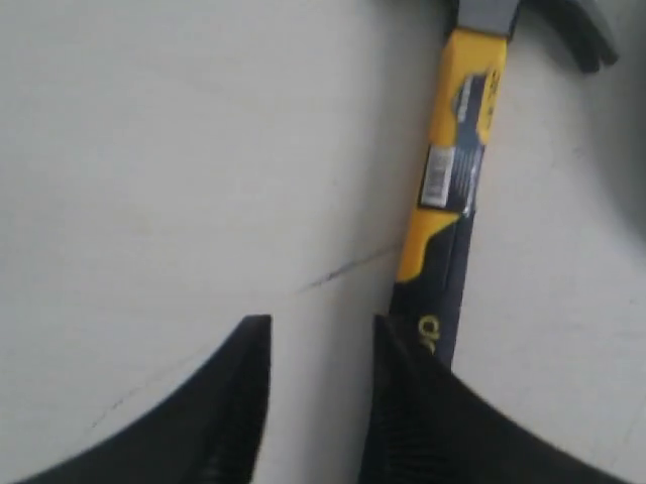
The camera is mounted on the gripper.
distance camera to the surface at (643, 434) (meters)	0.212
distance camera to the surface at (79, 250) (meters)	0.219
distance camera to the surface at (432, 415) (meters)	0.076
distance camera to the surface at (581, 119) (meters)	0.213
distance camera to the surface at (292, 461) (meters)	0.216
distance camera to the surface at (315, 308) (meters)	0.216
